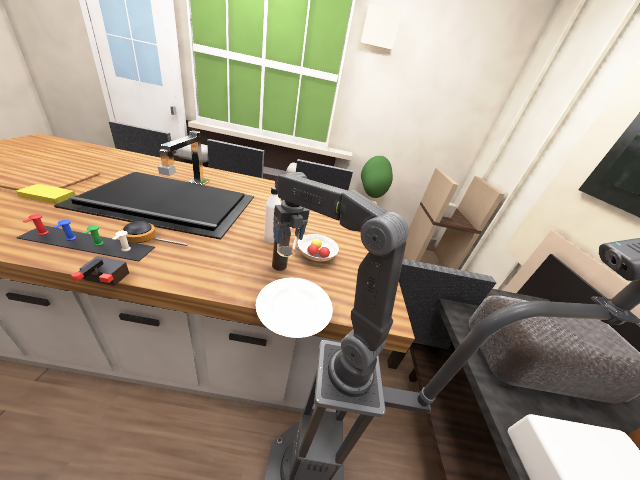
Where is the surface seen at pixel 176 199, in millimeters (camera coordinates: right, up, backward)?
(-780, 220, -1337)

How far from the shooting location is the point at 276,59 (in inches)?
93.72

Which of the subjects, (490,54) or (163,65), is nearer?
(490,54)

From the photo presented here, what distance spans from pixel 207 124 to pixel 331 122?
4.491 ft

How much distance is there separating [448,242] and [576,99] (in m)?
1.561

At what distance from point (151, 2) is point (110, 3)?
39.3 centimetres

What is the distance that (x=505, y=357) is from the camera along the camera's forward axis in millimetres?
855

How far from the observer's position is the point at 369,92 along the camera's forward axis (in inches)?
99.86

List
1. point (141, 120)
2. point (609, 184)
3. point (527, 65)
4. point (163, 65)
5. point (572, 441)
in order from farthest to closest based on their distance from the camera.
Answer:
1. point (141, 120)
2. point (163, 65)
3. point (527, 65)
4. point (609, 184)
5. point (572, 441)

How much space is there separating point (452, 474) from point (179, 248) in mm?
1497

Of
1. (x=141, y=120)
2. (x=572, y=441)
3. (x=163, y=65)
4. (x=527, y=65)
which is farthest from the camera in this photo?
(x=141, y=120)

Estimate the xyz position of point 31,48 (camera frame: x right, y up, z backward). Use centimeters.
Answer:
(-300.9, 199.7, -256.7)

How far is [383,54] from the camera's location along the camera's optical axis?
7.751ft

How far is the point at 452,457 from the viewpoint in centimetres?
107.9

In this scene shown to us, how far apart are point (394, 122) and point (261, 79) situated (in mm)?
1447

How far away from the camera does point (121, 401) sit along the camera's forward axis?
1.310 metres

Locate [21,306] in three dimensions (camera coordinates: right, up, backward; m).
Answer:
(-1.294, -0.288, -1.067)

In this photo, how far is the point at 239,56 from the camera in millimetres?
2381

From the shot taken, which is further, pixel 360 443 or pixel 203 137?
pixel 203 137

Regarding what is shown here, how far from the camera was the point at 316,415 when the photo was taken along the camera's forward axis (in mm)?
706

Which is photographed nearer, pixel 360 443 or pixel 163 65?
pixel 360 443

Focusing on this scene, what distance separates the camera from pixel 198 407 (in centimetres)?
135.0

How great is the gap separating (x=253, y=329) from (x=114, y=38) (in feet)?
10.493
